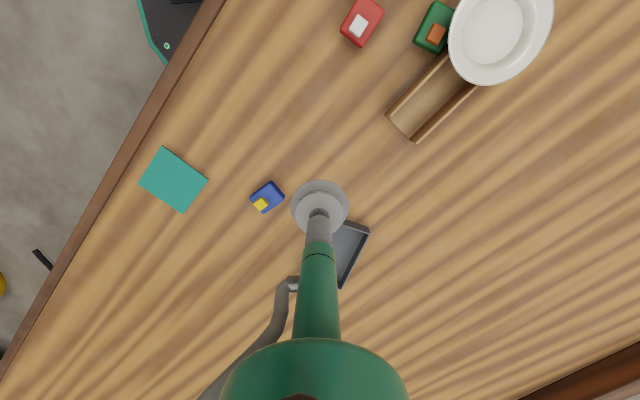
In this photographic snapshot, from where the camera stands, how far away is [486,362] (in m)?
0.612

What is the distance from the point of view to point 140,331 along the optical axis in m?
0.593

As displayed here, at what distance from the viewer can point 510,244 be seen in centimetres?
47.8

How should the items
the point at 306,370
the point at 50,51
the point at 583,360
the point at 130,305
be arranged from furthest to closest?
the point at 50,51 > the point at 583,360 > the point at 130,305 > the point at 306,370

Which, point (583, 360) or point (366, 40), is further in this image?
point (583, 360)

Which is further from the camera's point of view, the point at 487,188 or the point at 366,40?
the point at 487,188

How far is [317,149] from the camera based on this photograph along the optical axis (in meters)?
0.413

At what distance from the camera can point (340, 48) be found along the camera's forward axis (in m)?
0.356

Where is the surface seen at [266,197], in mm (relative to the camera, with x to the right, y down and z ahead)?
(-92, -4, 428)

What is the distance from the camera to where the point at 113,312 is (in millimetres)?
570

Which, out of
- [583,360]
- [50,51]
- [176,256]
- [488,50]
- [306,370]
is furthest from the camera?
[50,51]

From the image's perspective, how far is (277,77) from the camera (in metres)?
0.372

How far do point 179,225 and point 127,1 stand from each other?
117.9 centimetres

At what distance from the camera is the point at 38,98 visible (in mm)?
1204

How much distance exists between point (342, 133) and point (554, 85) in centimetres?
31.9

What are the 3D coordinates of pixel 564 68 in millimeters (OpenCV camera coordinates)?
(353, -190, 360)

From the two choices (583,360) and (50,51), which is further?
(50,51)

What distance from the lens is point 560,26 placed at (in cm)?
34.0

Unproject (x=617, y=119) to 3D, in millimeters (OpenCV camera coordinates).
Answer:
(460, -125, 386)

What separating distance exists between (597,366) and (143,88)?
6.073 feet

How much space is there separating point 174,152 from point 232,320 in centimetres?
39.0

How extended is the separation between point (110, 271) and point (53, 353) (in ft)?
1.152

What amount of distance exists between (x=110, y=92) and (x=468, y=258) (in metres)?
1.594
